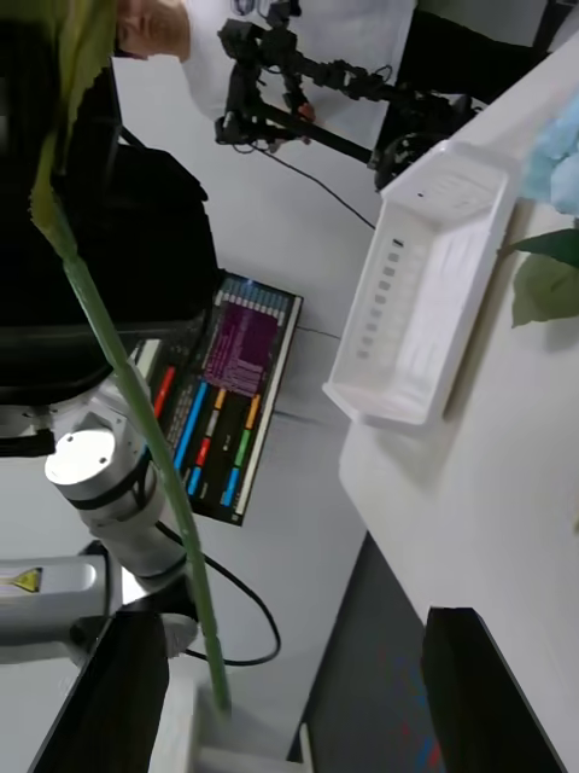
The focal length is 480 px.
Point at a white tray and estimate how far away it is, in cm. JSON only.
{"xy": [428, 263], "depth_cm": 80.0}
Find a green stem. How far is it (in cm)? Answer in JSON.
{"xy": [77, 272], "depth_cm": 13.8}
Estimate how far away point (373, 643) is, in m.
2.126
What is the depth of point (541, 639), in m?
0.374
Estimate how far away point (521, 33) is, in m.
1.867
